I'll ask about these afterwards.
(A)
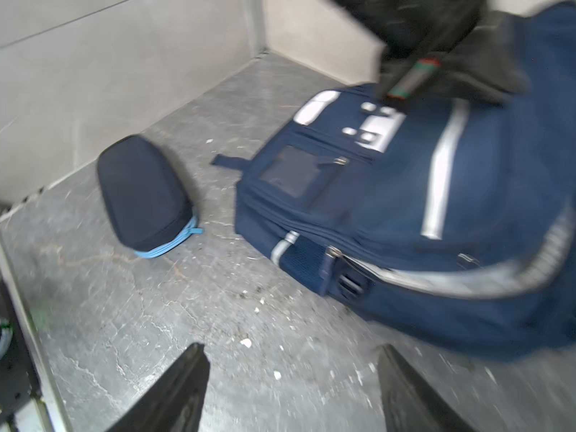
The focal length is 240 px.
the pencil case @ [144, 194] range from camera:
15.4 inches
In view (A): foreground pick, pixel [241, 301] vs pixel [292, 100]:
pixel [241, 301]
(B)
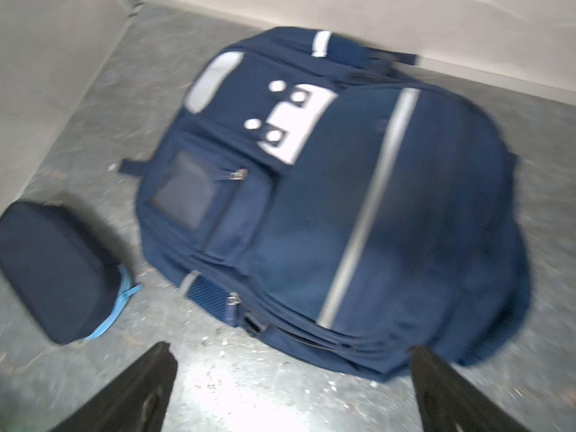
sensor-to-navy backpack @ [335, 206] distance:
9.2 inches
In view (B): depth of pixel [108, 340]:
13.9 inches
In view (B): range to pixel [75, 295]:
12.9 inches
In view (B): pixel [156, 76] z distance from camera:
17.8 inches
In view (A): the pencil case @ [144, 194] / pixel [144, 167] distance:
2.3 inches
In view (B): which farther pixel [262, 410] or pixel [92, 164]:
pixel [92, 164]
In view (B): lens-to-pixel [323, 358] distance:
9.6 inches
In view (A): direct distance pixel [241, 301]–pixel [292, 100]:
16.9 inches
